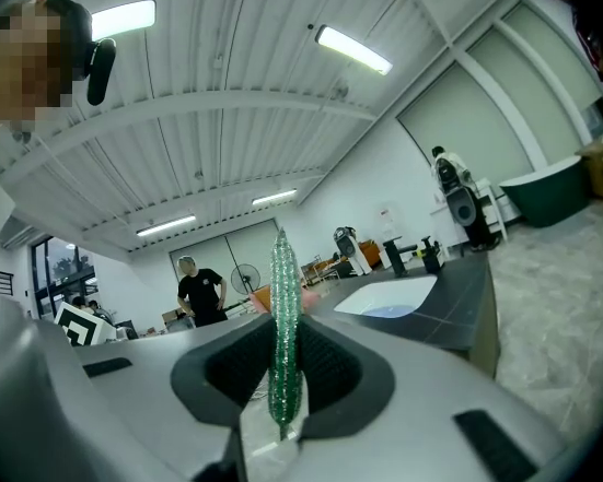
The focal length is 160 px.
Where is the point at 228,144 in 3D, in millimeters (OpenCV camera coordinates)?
(-1014, -1363, 1971)

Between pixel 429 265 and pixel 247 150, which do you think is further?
pixel 247 150

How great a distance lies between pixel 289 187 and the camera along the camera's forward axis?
4.385m

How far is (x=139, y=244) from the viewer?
10.035ft

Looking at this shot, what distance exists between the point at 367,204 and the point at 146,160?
4069 mm

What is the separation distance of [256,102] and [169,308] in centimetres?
487.2

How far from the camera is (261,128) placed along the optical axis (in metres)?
1.984

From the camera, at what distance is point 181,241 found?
387.0 cm

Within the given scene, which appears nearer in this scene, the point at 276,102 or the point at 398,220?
the point at 276,102

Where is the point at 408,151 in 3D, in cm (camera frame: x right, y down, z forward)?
(198.1, -159.6, 251.8)

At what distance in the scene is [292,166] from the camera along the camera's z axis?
340.3cm

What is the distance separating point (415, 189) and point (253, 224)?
167.88 inches

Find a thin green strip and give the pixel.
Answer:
[283, 326]

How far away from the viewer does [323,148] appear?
10.450ft

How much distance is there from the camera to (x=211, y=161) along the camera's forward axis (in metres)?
2.101

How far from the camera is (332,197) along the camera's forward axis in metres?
4.397

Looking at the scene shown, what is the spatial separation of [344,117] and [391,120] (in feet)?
3.128

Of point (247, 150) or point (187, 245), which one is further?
point (187, 245)
